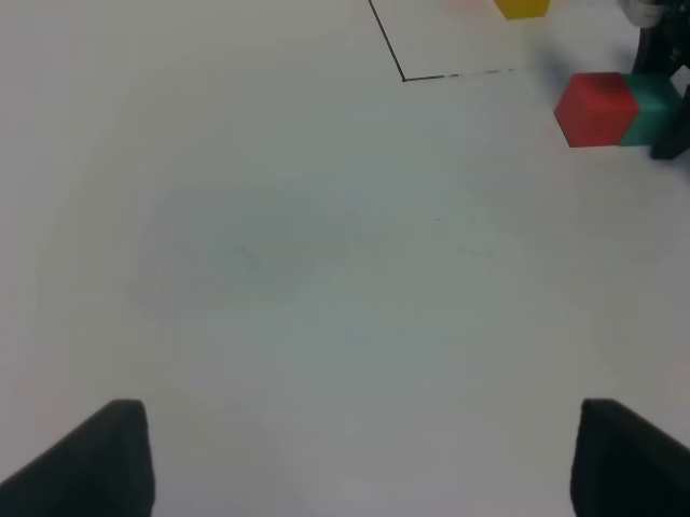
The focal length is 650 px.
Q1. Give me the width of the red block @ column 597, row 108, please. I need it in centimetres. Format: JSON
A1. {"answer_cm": 5.9}

